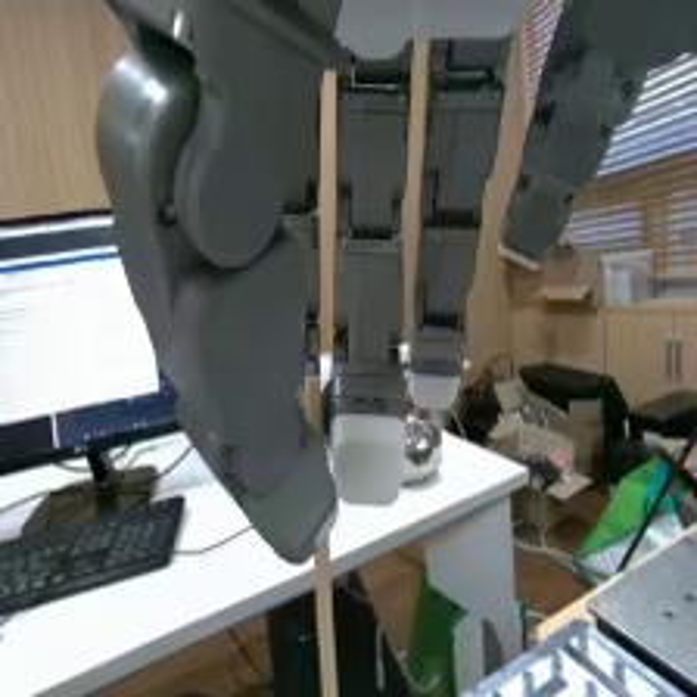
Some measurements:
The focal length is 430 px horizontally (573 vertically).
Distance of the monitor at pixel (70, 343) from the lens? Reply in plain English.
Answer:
Maybe 74.7 centimeters.
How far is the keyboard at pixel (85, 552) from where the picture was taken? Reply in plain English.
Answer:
59.6 centimeters from the camera.
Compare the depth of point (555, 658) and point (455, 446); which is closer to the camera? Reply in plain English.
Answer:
Point (555, 658) is closest.
